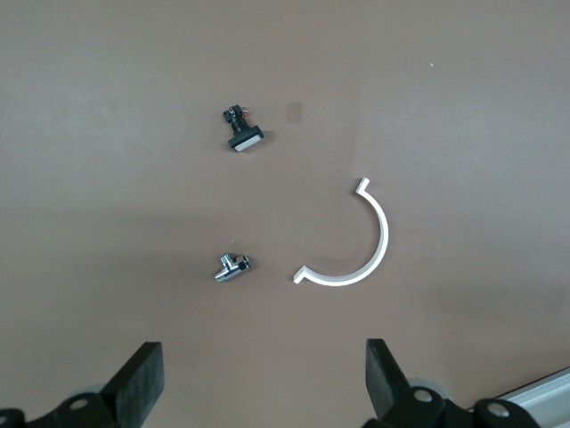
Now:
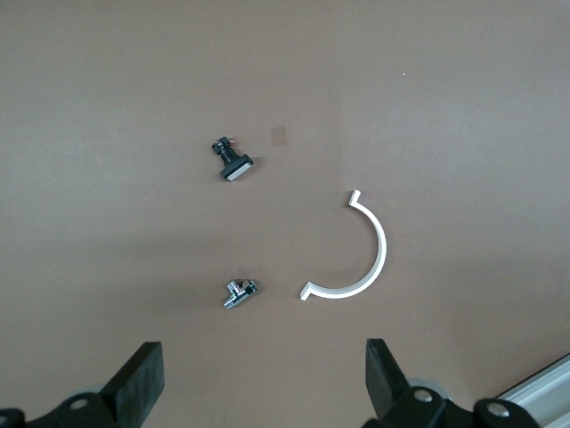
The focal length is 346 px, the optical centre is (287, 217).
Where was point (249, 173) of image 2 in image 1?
[258, 146]
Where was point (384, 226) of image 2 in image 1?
[388, 219]
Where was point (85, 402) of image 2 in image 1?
on the gripper
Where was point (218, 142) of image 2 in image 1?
[230, 109]
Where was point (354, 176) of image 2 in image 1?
[365, 163]
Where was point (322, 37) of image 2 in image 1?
[352, 15]
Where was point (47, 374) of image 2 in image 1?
[28, 324]
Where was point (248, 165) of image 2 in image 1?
[257, 137]
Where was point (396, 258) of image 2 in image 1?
[396, 253]
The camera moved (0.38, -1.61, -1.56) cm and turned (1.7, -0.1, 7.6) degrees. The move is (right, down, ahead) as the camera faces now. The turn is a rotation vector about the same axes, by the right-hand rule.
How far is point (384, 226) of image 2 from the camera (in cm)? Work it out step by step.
Match in image 1: (388, 219)
Lens distortion: small
With the camera's turn undone = (388, 219) rotated by (-1.7, 0.1, -7.6) degrees = (389, 216)
Parallax in y = 216 - 226 = -10 px
Pixels from centre = 216 - 217 = -1 px
Depth = (focal length · move down - pixels from centre · move ahead) / parallax = (346 · (-1.61) - (-1) · (-1.56)) / (-10) = (-557.06 - 1.56) / (-10) = -558.62 / (-10) = 55.9 cm
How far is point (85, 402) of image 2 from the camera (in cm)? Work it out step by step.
Match in image 1: it moves with the camera, so can't triangulate
Estimated depth ≈ 10.4 cm
